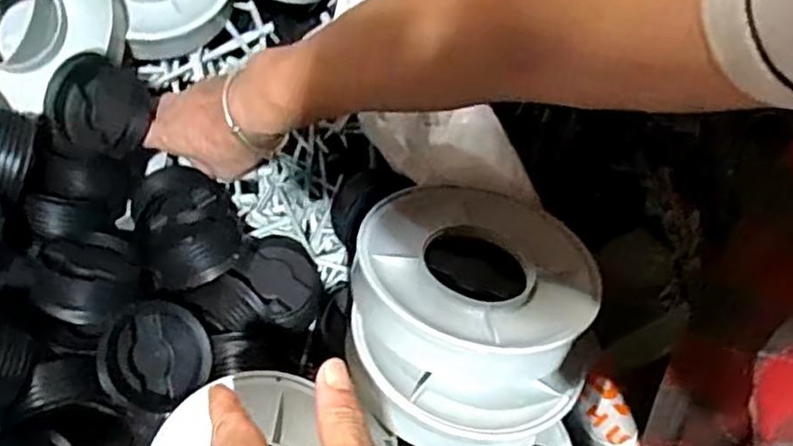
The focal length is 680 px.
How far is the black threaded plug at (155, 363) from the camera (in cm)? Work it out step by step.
Endpoints: (95, 356), (213, 356)
Physical span ≈ 8.2 cm
Span in the image = 213 - 95 = 118 px
Distance from the camera = focal length × physical span / span in the image = 680 × 8.2 / 118 = 47.3 cm
